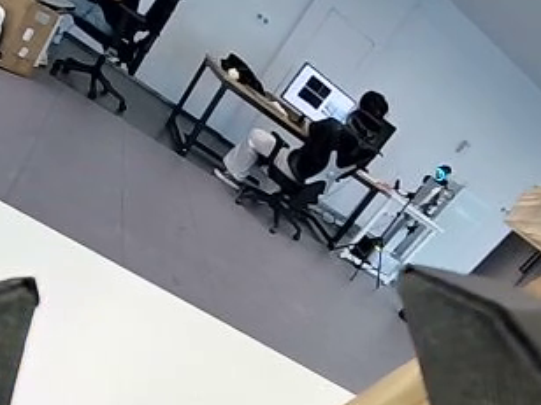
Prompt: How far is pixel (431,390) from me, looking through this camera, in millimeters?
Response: 89 mm

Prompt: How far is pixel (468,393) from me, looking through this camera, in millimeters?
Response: 79 mm

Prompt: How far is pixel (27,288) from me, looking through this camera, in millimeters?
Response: 91 mm

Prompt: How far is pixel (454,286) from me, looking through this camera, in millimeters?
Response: 85 mm

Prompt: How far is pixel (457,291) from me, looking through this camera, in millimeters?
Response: 84 mm

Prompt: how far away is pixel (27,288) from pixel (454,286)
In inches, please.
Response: 2.8 in

